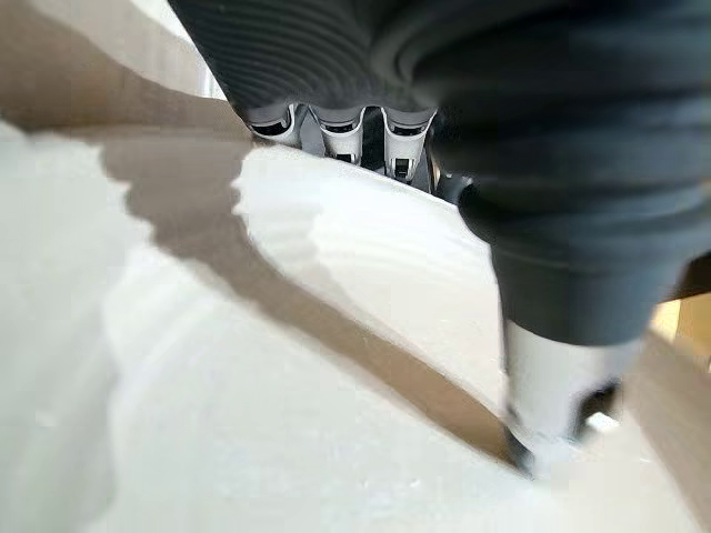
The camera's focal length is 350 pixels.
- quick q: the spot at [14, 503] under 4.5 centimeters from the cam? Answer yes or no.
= No.
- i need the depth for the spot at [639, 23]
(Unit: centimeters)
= 3.6
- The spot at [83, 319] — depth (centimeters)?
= 10.7
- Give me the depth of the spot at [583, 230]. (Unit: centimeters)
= 5.0
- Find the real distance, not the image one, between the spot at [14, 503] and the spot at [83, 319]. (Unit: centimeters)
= 5.0
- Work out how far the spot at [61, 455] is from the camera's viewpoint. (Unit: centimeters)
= 8.7
